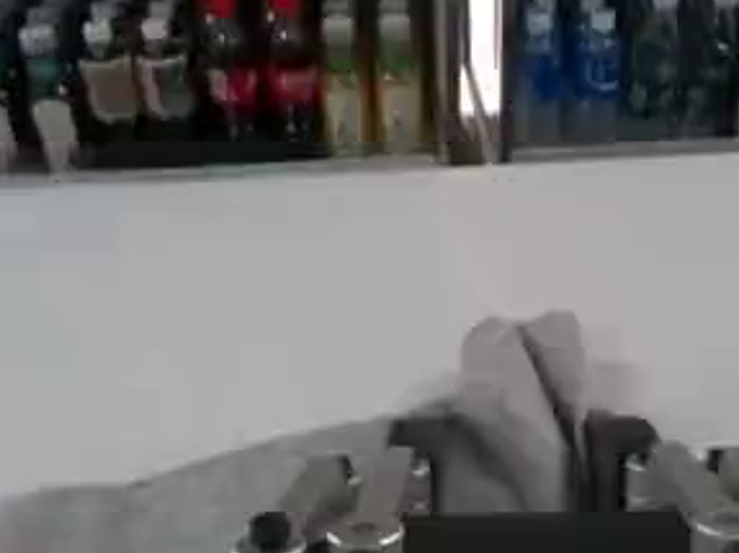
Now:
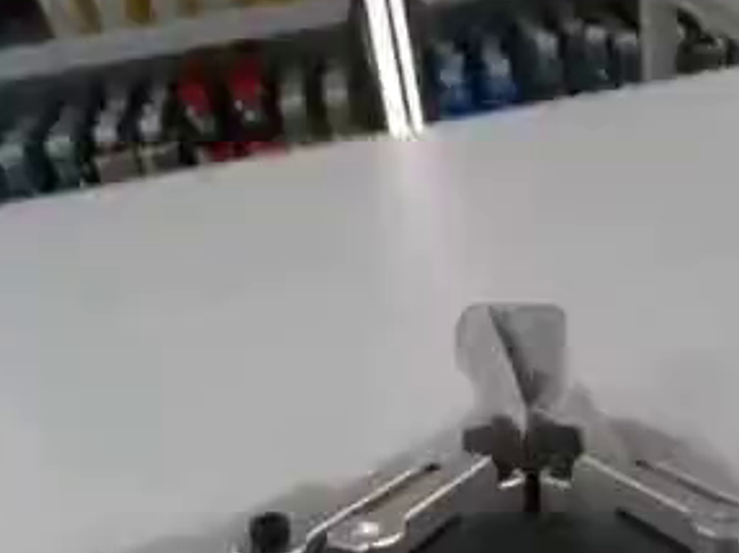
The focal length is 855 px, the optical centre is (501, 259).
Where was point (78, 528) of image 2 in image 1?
out of view
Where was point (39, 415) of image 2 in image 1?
out of view
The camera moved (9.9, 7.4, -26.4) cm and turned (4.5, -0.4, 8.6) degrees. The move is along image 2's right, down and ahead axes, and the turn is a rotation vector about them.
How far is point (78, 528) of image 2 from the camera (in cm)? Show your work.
In image 1: out of view, so can't triangulate
Depth by eye ≈ 31.3 cm
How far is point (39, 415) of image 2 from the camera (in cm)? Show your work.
In image 1: out of view, so can't triangulate
Depth by eye ≈ 37.3 cm
